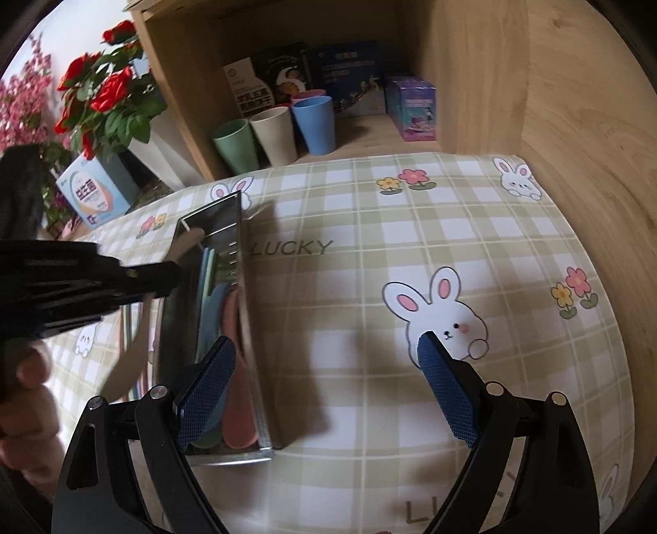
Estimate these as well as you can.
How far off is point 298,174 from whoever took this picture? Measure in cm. Around 36.4 cm.
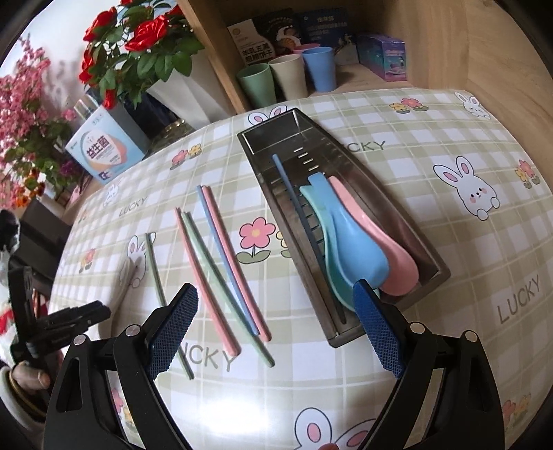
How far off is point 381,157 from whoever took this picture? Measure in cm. Around 23.4 cm.
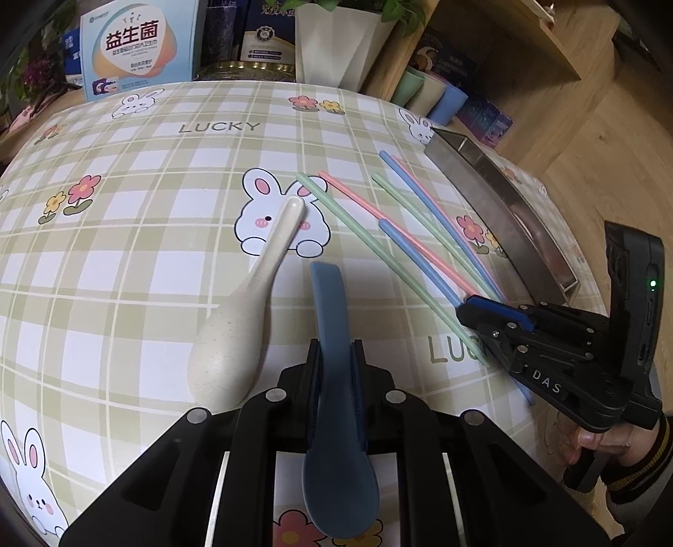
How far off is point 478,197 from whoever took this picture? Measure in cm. Around 27.3 cm.
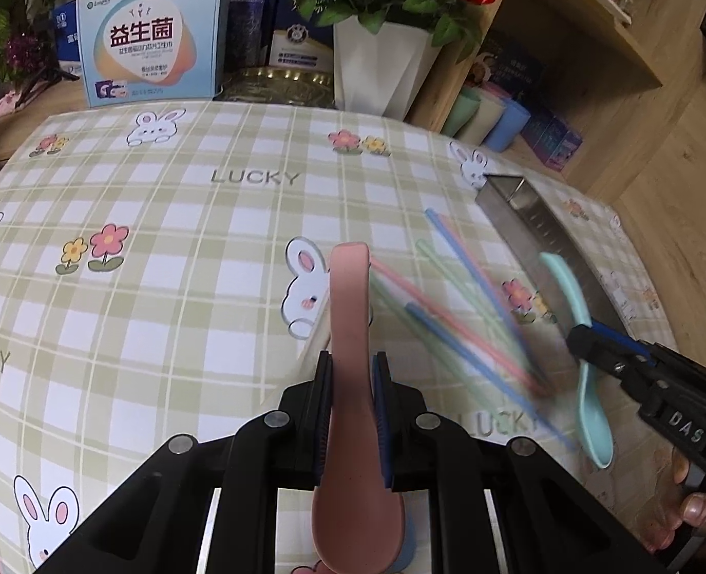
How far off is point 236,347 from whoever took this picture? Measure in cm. Around 21.0 cm.
